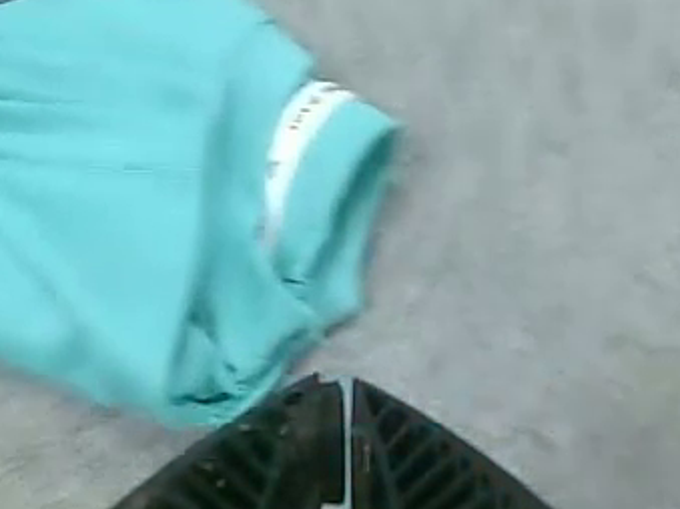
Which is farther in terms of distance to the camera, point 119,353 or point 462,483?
point 119,353

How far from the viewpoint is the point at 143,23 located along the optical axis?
0.909 ft

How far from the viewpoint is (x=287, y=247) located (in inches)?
11.04

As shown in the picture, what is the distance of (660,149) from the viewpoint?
0.298m

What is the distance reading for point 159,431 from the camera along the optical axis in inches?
10.81

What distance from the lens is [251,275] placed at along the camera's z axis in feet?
0.915

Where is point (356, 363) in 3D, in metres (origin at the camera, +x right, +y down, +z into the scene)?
(0.005, 0.034, 0.282)

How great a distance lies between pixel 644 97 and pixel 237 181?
13.6 centimetres

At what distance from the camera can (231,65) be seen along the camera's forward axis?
280mm

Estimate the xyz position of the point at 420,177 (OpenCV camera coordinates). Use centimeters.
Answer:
(2.5, -2.4, 28.7)

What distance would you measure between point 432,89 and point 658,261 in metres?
0.094

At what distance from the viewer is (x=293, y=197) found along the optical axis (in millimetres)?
281

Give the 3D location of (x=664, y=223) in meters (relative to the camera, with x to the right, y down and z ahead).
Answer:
(0.108, -0.010, 0.297)

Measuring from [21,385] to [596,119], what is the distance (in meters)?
0.196

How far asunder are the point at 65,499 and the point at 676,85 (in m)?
0.233

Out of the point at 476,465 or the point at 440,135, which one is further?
the point at 440,135

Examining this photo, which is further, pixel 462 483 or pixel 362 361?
pixel 362 361

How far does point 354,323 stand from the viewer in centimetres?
28.3

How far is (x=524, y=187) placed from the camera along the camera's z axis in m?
0.291

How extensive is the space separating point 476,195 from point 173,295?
0.099m
